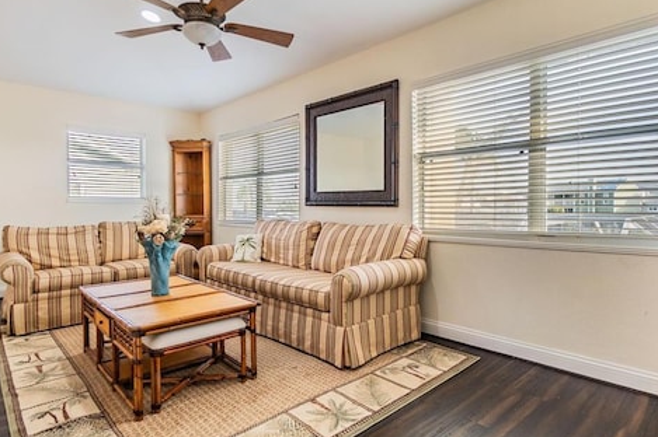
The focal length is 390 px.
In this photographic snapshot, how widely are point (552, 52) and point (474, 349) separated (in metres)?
2.22

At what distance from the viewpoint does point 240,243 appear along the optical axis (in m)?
4.35

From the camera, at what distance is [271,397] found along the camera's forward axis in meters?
2.32

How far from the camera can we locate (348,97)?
396 cm

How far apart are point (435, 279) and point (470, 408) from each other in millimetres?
1264

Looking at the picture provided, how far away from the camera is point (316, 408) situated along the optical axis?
2180 mm

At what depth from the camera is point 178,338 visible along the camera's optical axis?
222 cm

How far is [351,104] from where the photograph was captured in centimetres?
394

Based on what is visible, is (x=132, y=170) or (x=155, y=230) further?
(x=132, y=170)

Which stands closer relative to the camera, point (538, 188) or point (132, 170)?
point (538, 188)

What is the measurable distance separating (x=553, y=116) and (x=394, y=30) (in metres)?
1.54

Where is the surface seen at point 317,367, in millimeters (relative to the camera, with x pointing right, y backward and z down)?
(-71, -2731, 1034)

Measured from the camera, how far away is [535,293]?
2.70 metres

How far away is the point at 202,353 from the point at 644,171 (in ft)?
10.4

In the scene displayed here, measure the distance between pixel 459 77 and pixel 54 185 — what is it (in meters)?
5.08

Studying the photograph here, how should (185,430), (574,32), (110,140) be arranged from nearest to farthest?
(185,430) → (574,32) → (110,140)

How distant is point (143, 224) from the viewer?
264cm

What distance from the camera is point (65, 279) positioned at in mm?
3777

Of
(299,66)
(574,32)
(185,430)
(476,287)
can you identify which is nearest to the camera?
(185,430)

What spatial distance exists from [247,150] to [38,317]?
301 centimetres

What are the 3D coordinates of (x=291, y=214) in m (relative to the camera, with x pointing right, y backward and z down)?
(-0.45, -4.83, -0.05)

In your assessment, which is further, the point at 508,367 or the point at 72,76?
the point at 72,76

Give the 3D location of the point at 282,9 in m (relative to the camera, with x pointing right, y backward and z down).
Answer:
(-0.35, -3.01, -1.61)
